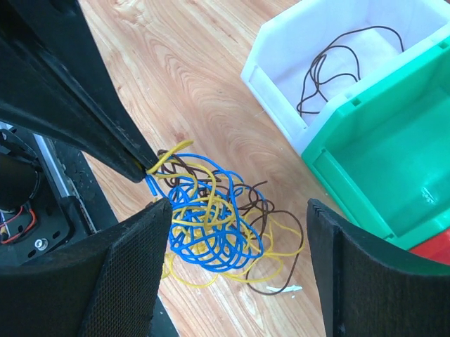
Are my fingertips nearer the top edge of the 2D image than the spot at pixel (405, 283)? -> yes
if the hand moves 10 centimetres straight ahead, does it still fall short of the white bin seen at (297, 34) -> yes
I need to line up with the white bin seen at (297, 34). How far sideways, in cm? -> right: 5.4 centimetres
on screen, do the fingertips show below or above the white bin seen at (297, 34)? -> below
